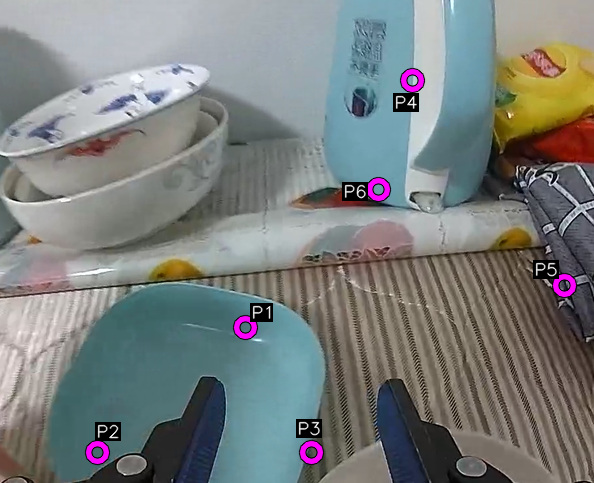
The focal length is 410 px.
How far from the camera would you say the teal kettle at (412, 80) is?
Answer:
9.8 inches
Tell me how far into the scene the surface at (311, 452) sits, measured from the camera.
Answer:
7.5 inches
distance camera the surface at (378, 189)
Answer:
12.2 inches
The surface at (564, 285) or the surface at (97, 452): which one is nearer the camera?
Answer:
The surface at (97, 452)
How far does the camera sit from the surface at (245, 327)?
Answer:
9.1 inches
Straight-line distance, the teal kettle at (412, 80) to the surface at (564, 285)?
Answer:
7.0 inches
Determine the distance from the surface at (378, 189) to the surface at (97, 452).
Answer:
10.4 inches
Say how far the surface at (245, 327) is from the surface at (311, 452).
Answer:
3.2 inches
